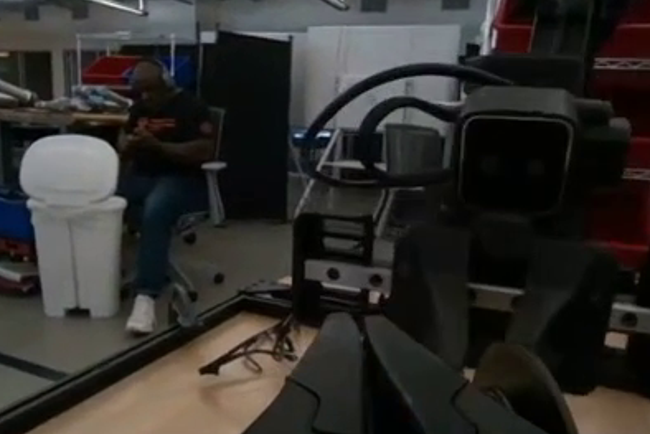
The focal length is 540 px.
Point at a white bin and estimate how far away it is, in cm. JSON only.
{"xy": [76, 230], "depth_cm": 256.8}
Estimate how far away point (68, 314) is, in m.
2.742
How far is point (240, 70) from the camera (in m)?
3.969
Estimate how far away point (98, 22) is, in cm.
523.3
